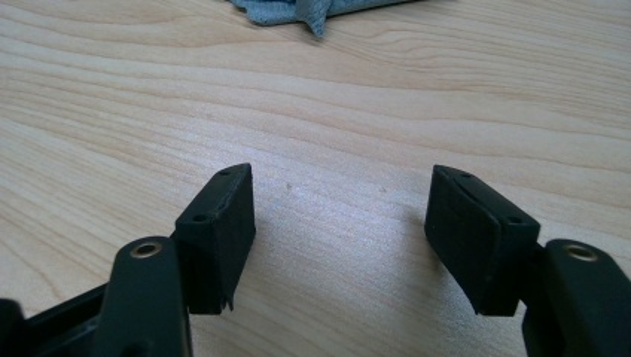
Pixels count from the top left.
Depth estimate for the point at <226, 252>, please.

2.8 inches

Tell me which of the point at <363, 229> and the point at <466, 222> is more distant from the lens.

the point at <363, 229>

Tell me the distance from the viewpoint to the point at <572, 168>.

4.7 inches

